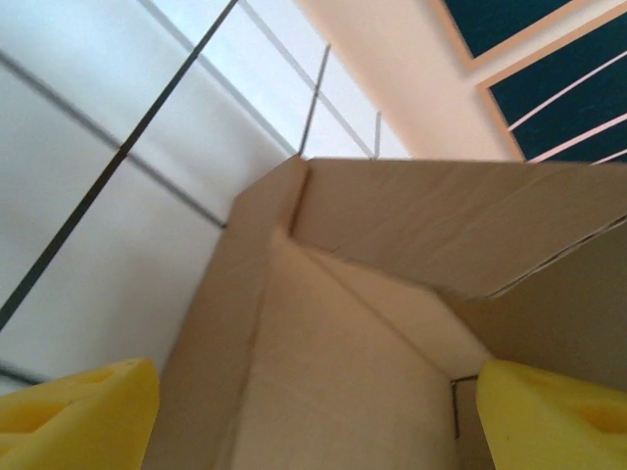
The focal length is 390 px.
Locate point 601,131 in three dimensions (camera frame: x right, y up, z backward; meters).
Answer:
(0.375, 0.137, -0.497)

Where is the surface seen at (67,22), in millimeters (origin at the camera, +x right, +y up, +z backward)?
(-113, 99, -177)

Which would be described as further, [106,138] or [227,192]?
[227,192]

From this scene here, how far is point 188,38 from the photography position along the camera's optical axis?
0.789 feet

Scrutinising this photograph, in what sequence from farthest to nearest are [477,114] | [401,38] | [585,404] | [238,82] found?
[477,114] > [401,38] > [238,82] > [585,404]

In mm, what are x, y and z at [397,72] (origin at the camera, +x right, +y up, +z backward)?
(105, 201, -471)

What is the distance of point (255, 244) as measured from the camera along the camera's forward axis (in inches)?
6.93

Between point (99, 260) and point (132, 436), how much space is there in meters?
0.089

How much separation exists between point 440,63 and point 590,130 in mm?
224

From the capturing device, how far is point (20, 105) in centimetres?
14.8

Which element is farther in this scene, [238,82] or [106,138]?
[238,82]

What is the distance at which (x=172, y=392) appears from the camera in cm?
14.8

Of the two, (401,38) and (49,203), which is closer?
(49,203)

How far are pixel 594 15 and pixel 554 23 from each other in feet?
0.121

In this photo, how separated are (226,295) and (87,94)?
11.0cm

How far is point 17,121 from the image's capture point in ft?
0.477

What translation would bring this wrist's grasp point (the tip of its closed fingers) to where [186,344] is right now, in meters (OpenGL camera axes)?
(-0.054, -0.010, -0.068)

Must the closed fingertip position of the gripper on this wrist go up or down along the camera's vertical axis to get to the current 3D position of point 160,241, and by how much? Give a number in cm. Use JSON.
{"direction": "up", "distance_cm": 3.2}

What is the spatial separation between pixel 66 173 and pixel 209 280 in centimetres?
7.4

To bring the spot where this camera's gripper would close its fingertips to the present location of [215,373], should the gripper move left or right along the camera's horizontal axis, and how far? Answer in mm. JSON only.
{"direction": "left", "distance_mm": 37}

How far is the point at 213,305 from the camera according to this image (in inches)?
6.57

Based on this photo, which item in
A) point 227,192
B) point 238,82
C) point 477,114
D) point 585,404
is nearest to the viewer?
point 585,404

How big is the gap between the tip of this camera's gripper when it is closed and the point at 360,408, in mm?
162

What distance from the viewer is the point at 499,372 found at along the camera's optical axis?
0.085m

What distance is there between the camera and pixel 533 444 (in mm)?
72

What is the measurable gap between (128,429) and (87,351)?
0.231ft

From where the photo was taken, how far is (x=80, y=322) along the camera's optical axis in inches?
5.47
